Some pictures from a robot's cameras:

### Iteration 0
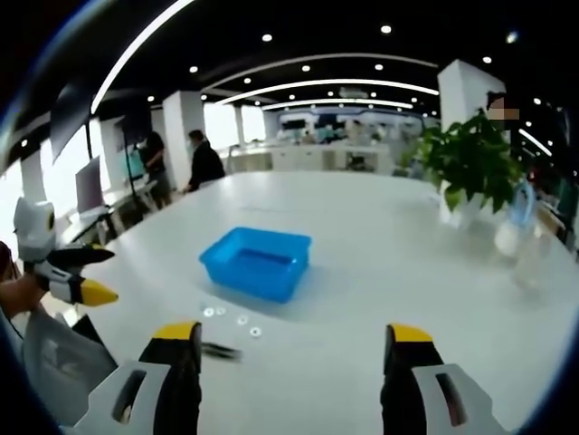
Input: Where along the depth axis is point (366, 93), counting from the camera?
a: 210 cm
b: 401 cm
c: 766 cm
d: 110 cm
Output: b
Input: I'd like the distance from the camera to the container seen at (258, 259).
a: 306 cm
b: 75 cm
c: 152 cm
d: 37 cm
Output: d
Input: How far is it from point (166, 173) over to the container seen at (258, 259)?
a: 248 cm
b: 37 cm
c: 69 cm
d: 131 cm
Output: a
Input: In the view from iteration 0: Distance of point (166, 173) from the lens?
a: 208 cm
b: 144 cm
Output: a
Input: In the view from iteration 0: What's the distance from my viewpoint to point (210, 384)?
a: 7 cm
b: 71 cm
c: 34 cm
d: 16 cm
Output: d

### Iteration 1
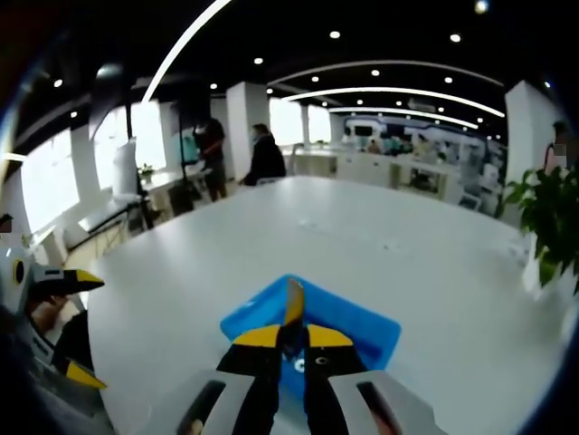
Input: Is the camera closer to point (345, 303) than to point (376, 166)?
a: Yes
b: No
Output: a
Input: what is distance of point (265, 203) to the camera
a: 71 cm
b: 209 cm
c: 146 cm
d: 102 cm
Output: a
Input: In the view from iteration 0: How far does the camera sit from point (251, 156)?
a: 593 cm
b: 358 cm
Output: b
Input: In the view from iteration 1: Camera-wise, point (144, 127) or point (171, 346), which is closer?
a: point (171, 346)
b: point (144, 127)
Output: a
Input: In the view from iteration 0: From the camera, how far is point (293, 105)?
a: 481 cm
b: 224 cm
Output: a
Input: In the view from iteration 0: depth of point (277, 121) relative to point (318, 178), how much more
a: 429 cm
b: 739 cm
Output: a
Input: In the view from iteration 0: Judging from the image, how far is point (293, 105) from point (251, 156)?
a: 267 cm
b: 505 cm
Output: a
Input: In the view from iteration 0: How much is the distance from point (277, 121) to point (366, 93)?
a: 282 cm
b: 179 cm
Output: a
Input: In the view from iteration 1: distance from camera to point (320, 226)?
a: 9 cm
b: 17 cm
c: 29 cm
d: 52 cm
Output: d
